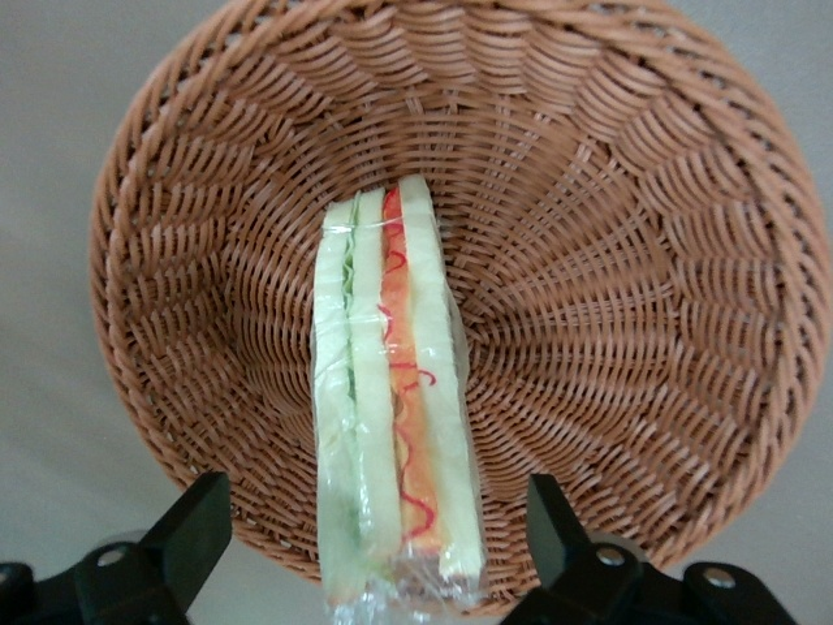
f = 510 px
- Are your fingers closer to the sandwich at <392, 417> or the basket at <625, 261>?
A: the basket B: the sandwich
- B
